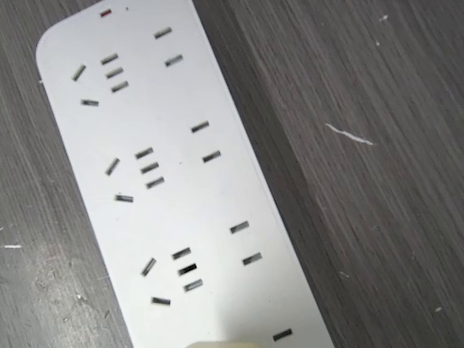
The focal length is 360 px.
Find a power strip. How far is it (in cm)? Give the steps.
Pixel: (207, 278)
Opposite edges: (121, 310), (290, 241)
Span in the image = √((290 - 121)² + (310 - 241)²) = 183 px
Physical span ≈ 7.0 cm
Depth = focal length · physical span / span in the image = 360 · 7.0 / 183 = 13.8 cm
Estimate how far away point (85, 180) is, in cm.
14.5
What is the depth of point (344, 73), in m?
0.169
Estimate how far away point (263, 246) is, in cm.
13.8
